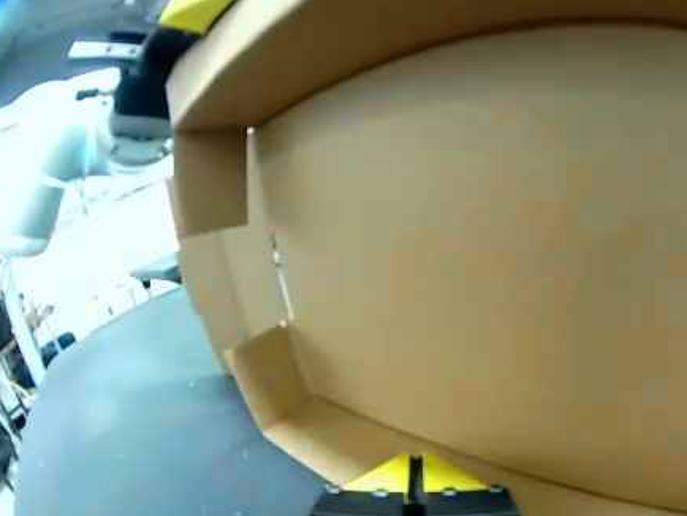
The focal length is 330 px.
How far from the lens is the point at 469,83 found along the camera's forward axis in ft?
0.239

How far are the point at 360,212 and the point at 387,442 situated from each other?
0.301ft

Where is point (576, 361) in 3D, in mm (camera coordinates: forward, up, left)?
(67, -25, -60)

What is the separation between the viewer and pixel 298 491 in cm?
10.3

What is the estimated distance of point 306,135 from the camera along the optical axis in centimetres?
11.7

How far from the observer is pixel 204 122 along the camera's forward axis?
0.373 ft

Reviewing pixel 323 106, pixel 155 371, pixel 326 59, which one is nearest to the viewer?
pixel 326 59

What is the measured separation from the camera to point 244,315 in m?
0.192

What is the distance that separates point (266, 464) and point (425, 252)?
110 millimetres

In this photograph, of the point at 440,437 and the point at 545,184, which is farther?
the point at 440,437

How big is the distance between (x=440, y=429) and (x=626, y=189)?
103 mm

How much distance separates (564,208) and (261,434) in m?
0.155

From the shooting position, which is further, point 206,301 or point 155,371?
point 155,371

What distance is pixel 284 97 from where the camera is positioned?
4.23 inches

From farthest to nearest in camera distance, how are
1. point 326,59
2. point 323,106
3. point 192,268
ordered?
point 192,268 > point 323,106 > point 326,59

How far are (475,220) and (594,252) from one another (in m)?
0.031

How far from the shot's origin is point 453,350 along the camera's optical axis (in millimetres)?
94

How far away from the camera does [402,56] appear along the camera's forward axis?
8.3 cm

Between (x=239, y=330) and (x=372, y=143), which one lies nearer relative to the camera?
(x=372, y=143)

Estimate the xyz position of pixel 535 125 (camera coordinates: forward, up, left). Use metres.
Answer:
(0.063, 0.033, -0.041)

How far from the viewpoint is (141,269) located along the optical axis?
1.610 metres

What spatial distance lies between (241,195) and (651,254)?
147 millimetres

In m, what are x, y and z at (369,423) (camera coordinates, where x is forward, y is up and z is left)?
(0.135, -0.074, -0.010)
